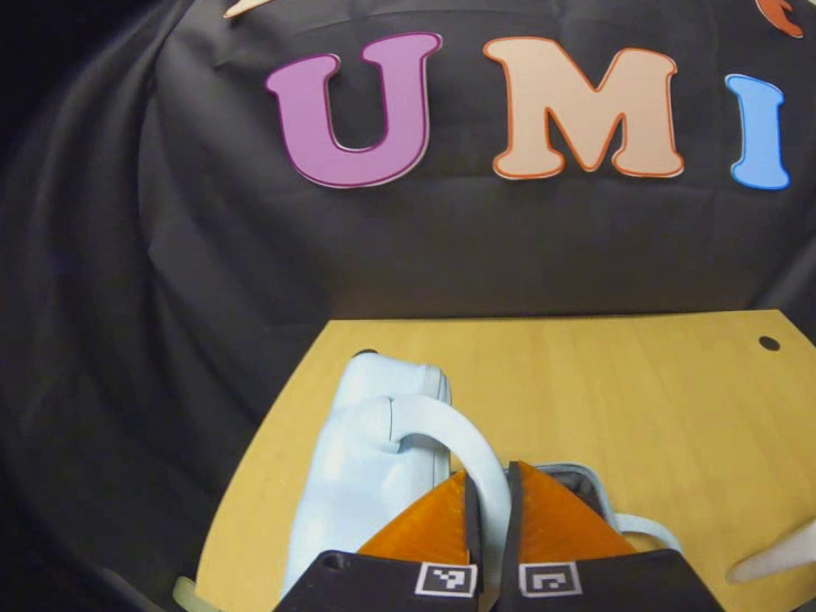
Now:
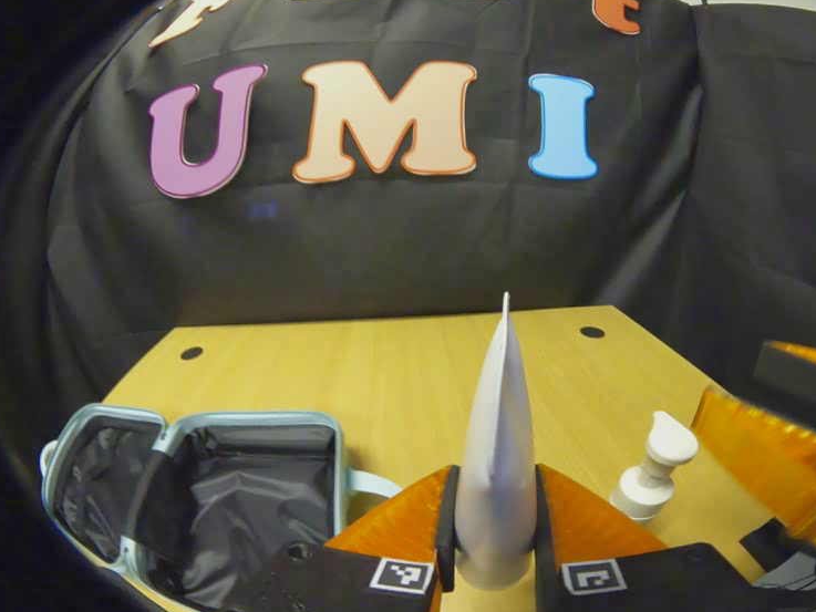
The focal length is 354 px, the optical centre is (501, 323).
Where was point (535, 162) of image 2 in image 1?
[736, 169]
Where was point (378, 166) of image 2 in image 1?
[589, 164]
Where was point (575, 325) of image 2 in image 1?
[753, 334]
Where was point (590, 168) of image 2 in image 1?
[784, 179]
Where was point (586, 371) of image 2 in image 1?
[771, 389]
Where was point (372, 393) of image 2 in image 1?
[597, 414]
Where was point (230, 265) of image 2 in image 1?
[404, 261]
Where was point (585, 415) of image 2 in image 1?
[773, 438]
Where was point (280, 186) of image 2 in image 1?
[471, 180]
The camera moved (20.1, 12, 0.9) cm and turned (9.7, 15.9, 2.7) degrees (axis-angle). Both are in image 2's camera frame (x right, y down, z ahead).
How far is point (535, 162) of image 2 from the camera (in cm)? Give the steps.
Match in image 1: (736, 169)
Lens distortion: too large to triangulate
Depth: about 64.9 cm
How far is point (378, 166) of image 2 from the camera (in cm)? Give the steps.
Match in image 1: (589, 164)
Lens distortion: too large to triangulate
Depth: about 56.6 cm
